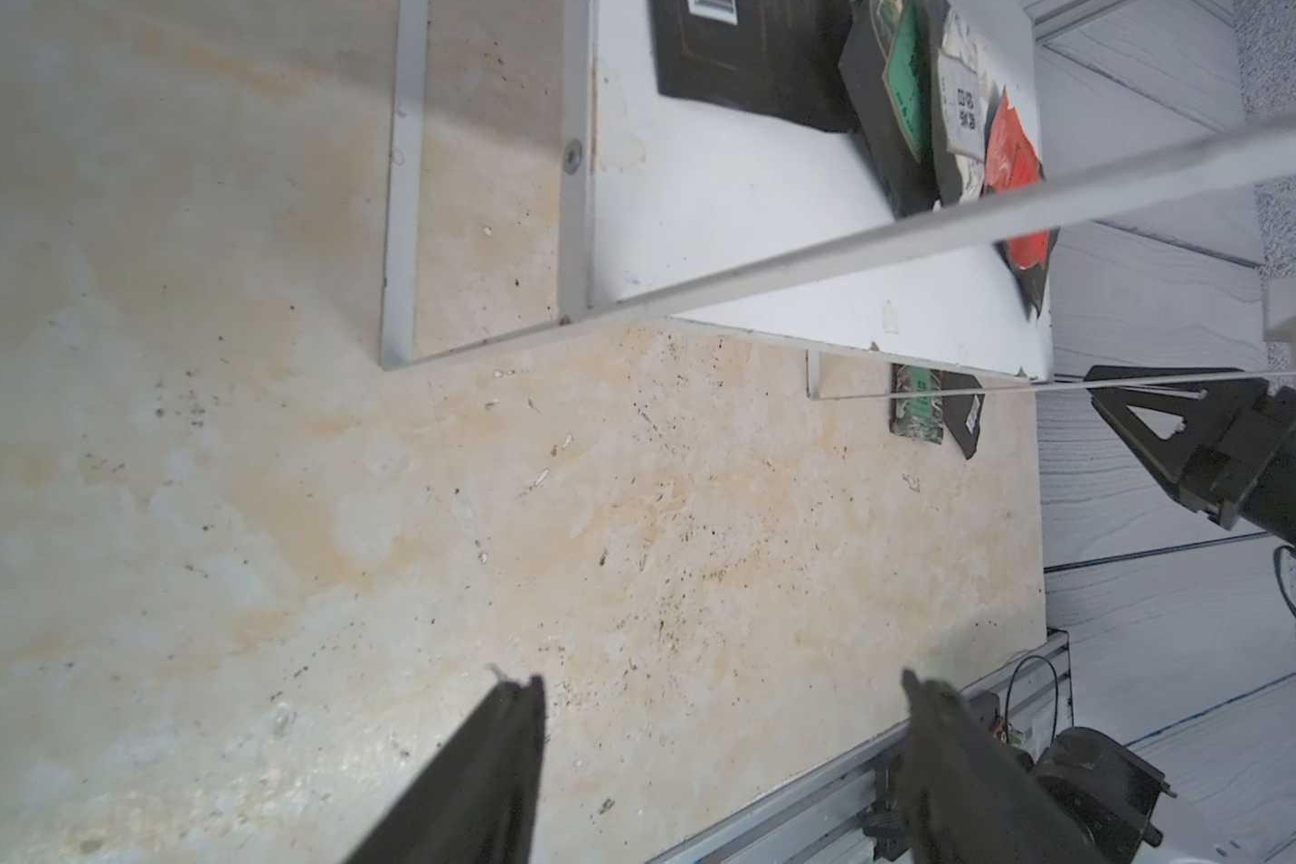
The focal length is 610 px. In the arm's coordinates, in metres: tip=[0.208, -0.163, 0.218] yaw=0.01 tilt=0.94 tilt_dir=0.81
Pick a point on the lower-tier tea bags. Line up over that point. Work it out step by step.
Lower-tier tea bags: at (752, 14)
Where the gripper would land: (349, 547)
Offset right in the picture ≈ 0.052 m
Offset up in the picture ≈ 0.153 m
Picture right, in the arm's axes = (cos(yaw), sin(yaw)) = (cos(0.01), sin(0.01)) = (1.000, 0.010)
Picture up, in the arm's axes = (-sin(yaw), cos(yaw)) = (-0.010, 1.000)
Move = offset right · picture right + offset up · picture up = 0.052 · (1.000, 0.010) + 0.153 · (-0.010, 1.000) = (0.050, 0.154) m
Goal = tip + move = (0.208, -0.163) + (0.050, 0.154) = (0.258, -0.009) m
Length of the move = √(0.050² + 0.154²) = 0.162 m
Lined up before moving (within 0.02 m)? 0.162 ≥ 0.02, so no
